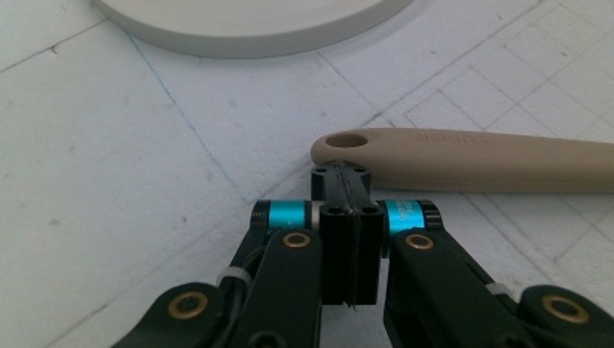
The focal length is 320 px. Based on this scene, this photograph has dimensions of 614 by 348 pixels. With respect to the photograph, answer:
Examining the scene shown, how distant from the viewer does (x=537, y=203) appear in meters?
0.115

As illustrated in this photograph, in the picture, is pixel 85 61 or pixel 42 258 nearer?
pixel 42 258

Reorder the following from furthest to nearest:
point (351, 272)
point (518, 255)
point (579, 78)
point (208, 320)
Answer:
point (579, 78) > point (518, 255) > point (351, 272) > point (208, 320)

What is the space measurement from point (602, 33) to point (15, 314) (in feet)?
0.847

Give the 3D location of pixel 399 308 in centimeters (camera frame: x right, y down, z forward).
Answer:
(2.0, 3.0, 7.1)

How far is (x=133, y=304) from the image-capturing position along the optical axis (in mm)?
109

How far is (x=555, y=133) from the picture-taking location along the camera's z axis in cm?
12.5

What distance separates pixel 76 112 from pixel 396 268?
0.149m

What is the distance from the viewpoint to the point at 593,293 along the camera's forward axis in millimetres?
102

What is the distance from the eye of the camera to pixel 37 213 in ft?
0.406

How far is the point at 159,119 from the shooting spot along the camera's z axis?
0.452ft

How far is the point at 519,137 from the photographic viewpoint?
0.371 ft

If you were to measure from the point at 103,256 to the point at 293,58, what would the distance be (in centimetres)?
11.1

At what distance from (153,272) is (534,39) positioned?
0.607ft

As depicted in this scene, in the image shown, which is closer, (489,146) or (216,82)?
(489,146)

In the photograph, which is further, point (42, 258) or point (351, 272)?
point (42, 258)

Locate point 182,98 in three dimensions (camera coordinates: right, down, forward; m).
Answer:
(-0.055, -0.033, 0.141)

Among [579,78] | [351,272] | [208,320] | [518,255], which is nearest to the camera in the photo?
[208,320]

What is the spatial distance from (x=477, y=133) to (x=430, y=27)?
2.51 inches

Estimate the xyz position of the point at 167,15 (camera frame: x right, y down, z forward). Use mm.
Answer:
(-65, -73, 148)

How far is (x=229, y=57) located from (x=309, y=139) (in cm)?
5.7

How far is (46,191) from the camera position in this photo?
0.127 m

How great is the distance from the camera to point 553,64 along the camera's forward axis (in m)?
0.138
